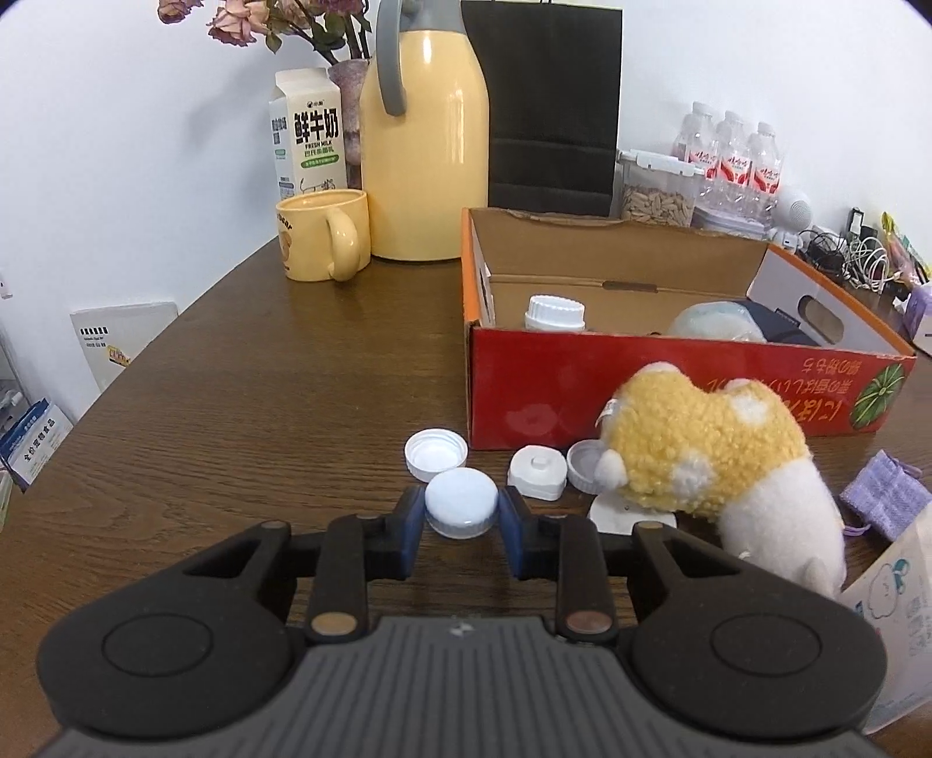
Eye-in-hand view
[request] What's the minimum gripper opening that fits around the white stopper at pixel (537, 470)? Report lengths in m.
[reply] 0.027 meters.
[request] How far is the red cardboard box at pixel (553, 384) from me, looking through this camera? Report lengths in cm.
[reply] 19.1 centimeters.
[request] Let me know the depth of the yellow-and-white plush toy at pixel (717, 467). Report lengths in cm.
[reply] 14.6 centimeters.
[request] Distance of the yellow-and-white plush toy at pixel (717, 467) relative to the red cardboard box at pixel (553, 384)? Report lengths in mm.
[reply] 80 millimeters.
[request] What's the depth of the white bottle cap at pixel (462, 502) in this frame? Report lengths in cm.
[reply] 13.8 centimeters.
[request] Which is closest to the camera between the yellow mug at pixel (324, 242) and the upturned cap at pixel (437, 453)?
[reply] The upturned cap.
